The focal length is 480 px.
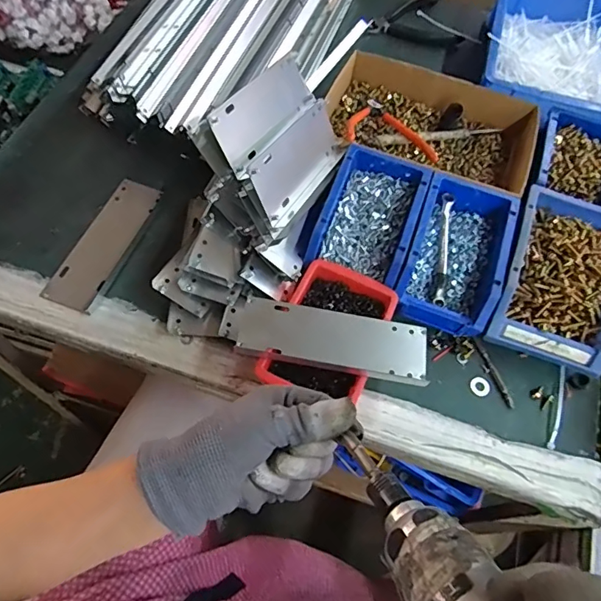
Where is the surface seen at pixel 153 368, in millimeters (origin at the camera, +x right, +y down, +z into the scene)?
(-152, 70, 490)

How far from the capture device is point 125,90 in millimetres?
538

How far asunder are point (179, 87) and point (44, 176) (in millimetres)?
200

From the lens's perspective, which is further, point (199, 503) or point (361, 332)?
point (361, 332)

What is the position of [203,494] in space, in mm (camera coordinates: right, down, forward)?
(-60, 121, 298)

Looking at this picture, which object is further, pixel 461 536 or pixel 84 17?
pixel 84 17

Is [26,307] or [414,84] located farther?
[414,84]

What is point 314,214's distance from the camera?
0.52 metres

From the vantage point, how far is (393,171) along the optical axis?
572mm

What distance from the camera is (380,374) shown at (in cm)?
44.5

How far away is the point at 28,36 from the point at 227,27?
33.8 cm

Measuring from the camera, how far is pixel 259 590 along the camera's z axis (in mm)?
658

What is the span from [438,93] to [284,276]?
0.36 metres

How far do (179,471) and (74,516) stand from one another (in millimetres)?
78

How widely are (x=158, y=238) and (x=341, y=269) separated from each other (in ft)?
0.72

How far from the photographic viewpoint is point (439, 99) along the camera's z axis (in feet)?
2.17

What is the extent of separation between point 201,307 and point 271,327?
0.318 ft

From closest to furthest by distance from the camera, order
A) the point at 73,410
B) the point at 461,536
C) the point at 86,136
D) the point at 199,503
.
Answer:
the point at 461,536, the point at 199,503, the point at 86,136, the point at 73,410

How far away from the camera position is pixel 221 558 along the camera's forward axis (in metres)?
0.61

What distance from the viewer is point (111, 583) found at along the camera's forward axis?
484 mm

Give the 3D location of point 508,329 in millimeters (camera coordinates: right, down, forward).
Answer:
(221, 30, 506)

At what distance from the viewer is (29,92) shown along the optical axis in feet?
2.29

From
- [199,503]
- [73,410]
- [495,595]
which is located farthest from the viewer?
[73,410]
